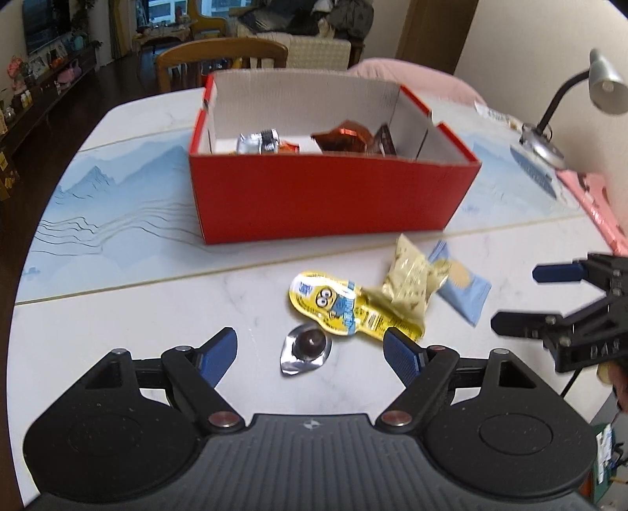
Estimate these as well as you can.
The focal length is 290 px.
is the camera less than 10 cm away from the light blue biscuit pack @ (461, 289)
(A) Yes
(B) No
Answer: (B)
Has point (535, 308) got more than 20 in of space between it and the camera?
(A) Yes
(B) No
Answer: (B)
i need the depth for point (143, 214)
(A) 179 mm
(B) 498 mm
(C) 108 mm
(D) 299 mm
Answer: (D)
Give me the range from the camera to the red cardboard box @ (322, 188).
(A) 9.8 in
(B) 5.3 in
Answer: (A)
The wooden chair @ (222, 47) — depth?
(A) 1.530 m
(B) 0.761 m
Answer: (B)
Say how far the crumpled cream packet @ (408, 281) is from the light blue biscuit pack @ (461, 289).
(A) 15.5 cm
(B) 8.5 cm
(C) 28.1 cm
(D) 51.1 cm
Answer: (B)
